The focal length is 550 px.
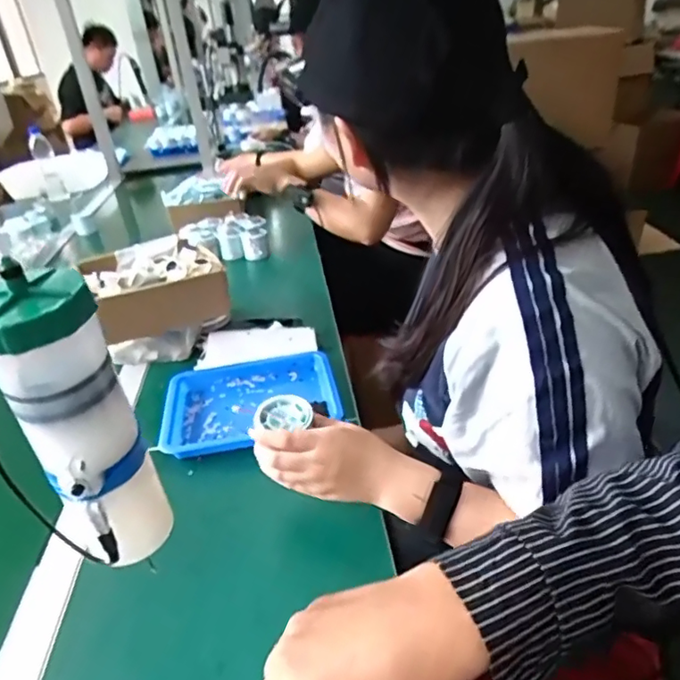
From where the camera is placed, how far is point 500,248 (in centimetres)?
46.6

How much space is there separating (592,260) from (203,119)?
2.093 metres

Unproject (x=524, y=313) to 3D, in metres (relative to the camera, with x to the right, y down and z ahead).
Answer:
(0.142, -0.020, 0.427)

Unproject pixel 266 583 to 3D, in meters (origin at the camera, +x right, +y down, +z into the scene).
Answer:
(-0.070, 0.230, 0.524)

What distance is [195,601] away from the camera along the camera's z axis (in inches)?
19.28

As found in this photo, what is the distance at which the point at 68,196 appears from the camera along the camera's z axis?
6.784 feet

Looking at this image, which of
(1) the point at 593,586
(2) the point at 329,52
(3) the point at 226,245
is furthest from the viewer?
(3) the point at 226,245

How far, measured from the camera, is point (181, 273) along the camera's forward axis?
831 mm

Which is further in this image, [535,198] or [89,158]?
[89,158]

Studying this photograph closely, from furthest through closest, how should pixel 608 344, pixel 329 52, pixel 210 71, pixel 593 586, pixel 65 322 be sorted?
1. pixel 210 71
2. pixel 329 52
3. pixel 608 344
4. pixel 593 586
5. pixel 65 322

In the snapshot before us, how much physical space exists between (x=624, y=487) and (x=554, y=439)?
0.274 feet

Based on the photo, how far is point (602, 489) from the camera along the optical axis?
1.151ft

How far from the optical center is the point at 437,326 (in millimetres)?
494

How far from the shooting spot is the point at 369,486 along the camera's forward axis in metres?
0.501

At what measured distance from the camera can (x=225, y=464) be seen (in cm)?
65.6

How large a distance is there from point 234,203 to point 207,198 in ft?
0.241

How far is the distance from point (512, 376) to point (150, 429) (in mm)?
560

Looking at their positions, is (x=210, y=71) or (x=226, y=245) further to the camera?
(x=210, y=71)

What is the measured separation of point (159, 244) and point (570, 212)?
0.672 metres

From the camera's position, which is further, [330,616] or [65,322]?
[330,616]

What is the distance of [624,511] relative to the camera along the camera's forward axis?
1.087 feet

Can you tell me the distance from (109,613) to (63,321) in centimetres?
32.1

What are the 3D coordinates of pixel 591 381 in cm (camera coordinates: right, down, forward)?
(19.2, 3.2, 42.4)
